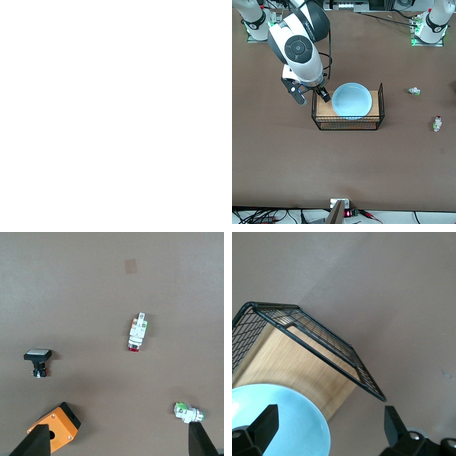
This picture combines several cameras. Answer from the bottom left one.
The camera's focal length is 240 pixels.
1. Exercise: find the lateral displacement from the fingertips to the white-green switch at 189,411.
Right 12.5 centimetres
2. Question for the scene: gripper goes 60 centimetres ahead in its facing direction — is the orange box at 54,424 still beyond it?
No
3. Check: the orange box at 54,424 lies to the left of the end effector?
Yes
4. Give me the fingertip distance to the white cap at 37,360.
39.3 centimetres
